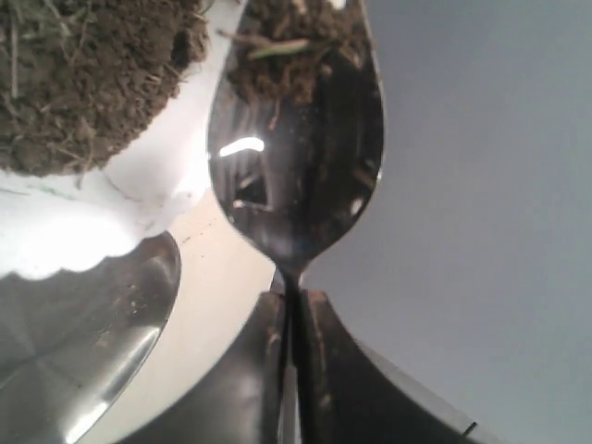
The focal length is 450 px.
**Tell me the distance from the viewpoint to the soil seen at (83, 73).
A. 13.1 cm
B. 9.0 cm
C. 19.1 cm
D. 27.8 cm**
A

**The spoon seen at (296, 166) nearer to the lens than the pot seen at (138, 199)?
A. Yes
B. No**
A

**In this picture, how far from the camera is the spot at (194, 349)?
A. 49.3 cm
B. 108.4 cm**
A

**Estimate the real-world distance between the pot seen at (138, 199) and the soil seen at (83, 73).
A. 4.0 cm
B. 2.1 cm
C. 1.1 cm
D. 0.6 cm**
A

**Estimate the camera's range to the spot at (284, 166).
A. 10.9 cm
B. 20.0 cm**
A

**Could you work out the distance between the spot at (522, 253) and the spoon seen at (296, 166)?
A. 42.9 cm
B. 72.1 cm**
B

